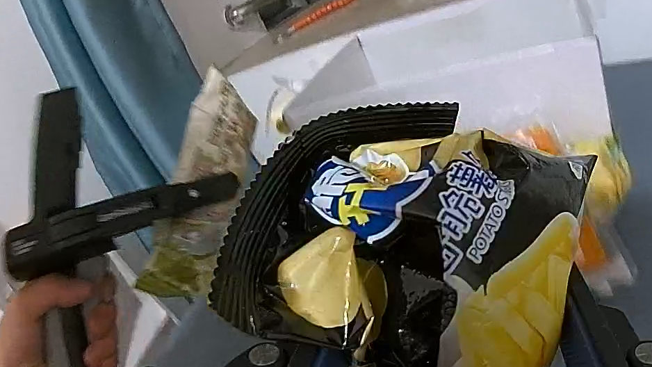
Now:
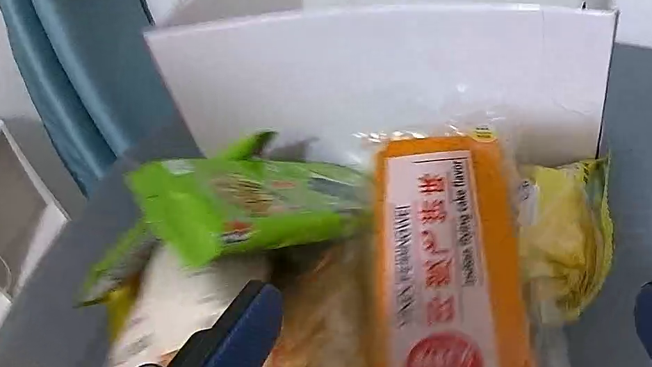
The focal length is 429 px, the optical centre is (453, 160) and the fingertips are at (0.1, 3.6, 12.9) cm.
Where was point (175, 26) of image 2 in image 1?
[299, 105]
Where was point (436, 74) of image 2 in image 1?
[499, 102]
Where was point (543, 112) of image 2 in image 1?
[572, 112]
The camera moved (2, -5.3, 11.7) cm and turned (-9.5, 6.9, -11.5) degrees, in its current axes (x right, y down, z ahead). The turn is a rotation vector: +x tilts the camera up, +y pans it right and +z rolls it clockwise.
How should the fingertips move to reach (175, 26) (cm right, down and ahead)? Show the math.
In image 1: (299, 105)
Lens distortion: too large to triangulate
Depth ≈ 24.7 cm
Right of the camera ≈ -19.8 cm
Down from the camera ≈ -9.5 cm
From the fingertips = (right, down, depth) - fingertips = (-19.8, -9.5, 24.7) - (0.1, 3.6, 12.9) = (-19.9, -13.1, 11.8) cm
Between the fingers? no
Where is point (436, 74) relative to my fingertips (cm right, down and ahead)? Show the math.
In image 1: (499, 102)
Lens distortion: small
Corrected for the turn = (499, 102) rotated by (9.5, -6.9, 11.5) degrees = (466, 34)
Parallax in y = 34 - 74 = -40 px
Pixels from centre = 34 - 160 = -126 px
Depth = (focal length · move down - pixels from centre · move ahead) / parallax = (429 · (-5.3) - (-126) · 11.7) / (-40) = (-2273.7 - (-1474.2)) / (-40) = -799.5 / (-40) = 20.0 cm
Right of the camera = (x - centre x) · depth / focal length = (436 - 453) · 20.0 / 429 = -0.8 cm
Down from the camera = (y - centre y) · depth / focal length = (74 - 160) · 20.0 / 429 = -4.0 cm
From the fingertips = (right, down, depth) - fingertips = (-0.8, -4.0, 20.0) - (0.1, 3.6, 12.9) = (-0.9, -7.6, 7.1) cm
Between the fingers? no
